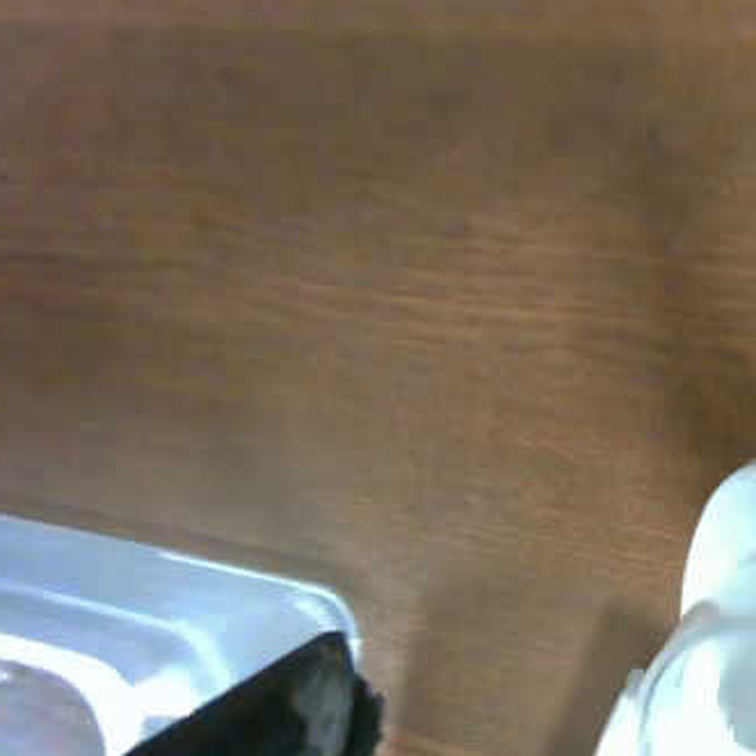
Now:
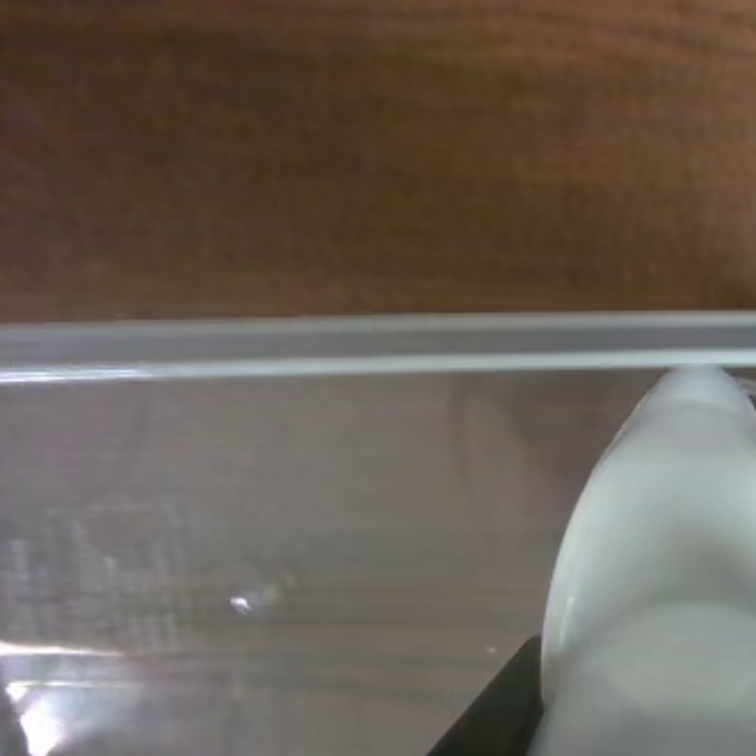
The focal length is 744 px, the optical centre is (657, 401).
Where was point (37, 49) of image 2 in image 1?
out of view
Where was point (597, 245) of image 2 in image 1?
[231, 436]
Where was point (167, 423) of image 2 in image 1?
out of view
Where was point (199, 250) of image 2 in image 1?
[22, 413]
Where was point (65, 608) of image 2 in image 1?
out of view
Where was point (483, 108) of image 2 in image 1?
[180, 341]
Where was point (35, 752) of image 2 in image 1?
out of view
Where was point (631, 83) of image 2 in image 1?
[264, 332]
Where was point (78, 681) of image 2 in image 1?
out of view
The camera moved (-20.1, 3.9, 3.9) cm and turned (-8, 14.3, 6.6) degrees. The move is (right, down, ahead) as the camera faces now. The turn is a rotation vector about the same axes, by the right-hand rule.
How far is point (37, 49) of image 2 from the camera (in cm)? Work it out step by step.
In image 1: out of view, so can't triangulate
Estimated depth ≈ 17.2 cm
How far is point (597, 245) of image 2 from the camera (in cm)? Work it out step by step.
In image 1: (231, 436)
Lens distortion: small
Corrected for the turn = (231, 436) rotated by (8, -14.3, -6.6) degrees = (-60, 399)
Disparity in x = -60 - 597 = -657 px
Pixels from centre = -60 - 657 = -717 px
Depth = (focal length · move right - pixels from centre · move ahead) / disparity = (744 · (-20.1) - (-717) · 3.9) / (-657) = (-14954.4 - (-2796.3)) / (-657) = -12158.1 / (-657) = 18.5 cm
